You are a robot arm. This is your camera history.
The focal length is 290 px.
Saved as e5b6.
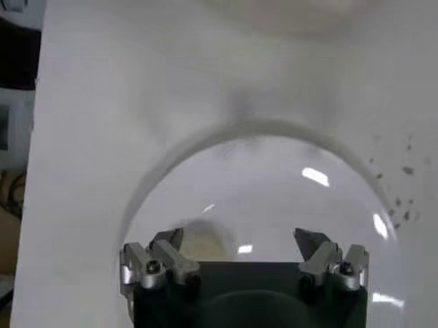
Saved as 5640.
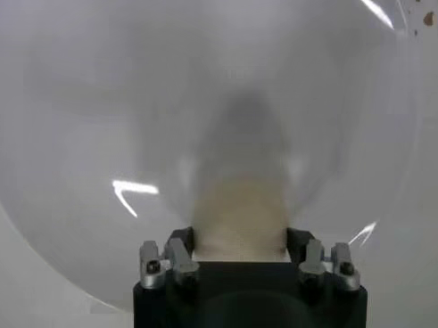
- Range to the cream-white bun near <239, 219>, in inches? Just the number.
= 8.9
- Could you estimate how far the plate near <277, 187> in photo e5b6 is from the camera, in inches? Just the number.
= 13.3
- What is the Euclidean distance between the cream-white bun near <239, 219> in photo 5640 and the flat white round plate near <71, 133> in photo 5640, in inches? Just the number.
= 5.7
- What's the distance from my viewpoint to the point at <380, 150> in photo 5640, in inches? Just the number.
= 9.5
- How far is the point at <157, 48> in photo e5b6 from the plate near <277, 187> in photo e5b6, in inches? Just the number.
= 8.4
